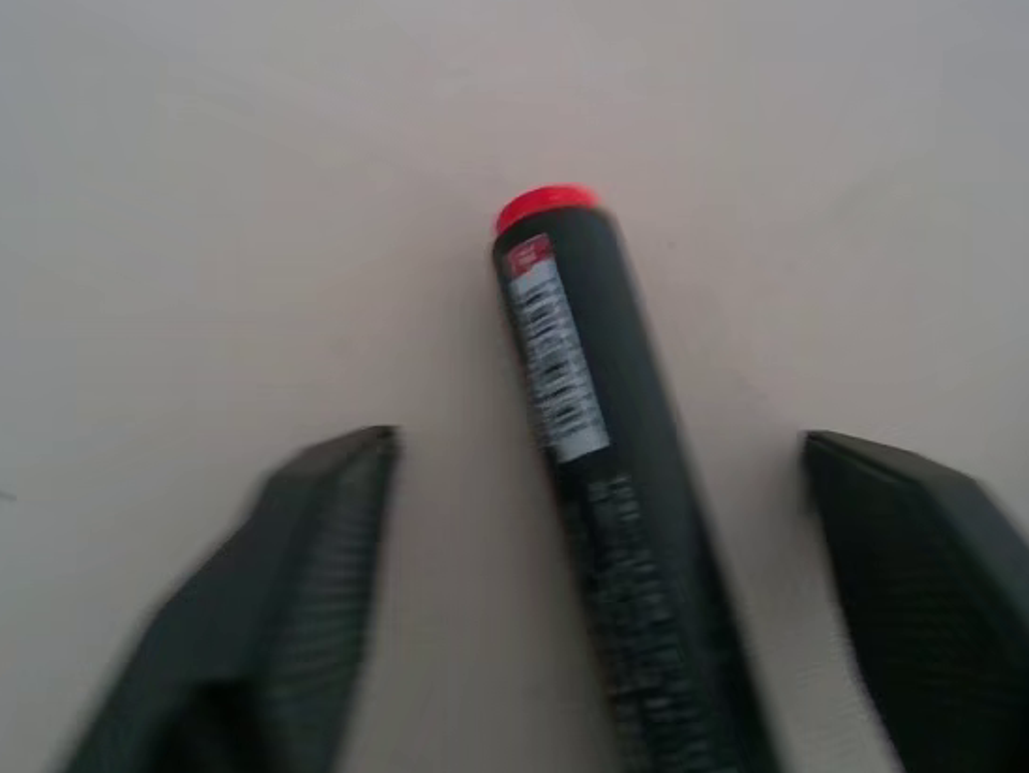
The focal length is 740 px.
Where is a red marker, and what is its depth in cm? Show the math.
Position in the image: (596, 507)
Edge pixels: (566, 545), (699, 505)
Size in pixels = √((699 - 566)² + (545 - 505)²) = 139 px
True size ≈ 1.6 cm
Depth = focal length × true size / size in pixels = 740 × 1.6 / 139 = 8.5 cm
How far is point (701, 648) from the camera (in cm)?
7.8
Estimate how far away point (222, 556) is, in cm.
6.7
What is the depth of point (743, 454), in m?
0.100
